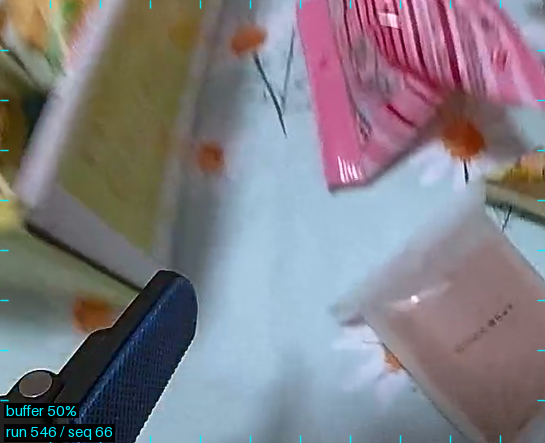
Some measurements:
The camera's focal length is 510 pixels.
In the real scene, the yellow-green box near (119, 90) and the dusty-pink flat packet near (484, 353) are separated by 160 mm, point to point.
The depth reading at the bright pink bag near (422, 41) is 188 mm.
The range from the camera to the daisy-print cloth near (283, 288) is 230 mm.
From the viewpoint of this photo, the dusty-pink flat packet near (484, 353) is 174 mm away.
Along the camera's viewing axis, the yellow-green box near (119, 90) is 161 mm out.
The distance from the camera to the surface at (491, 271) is 183 mm.
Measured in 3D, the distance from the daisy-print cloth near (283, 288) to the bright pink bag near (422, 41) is 124 mm.
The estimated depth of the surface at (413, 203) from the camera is 231 mm.
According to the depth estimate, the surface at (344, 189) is 239 mm from the camera.
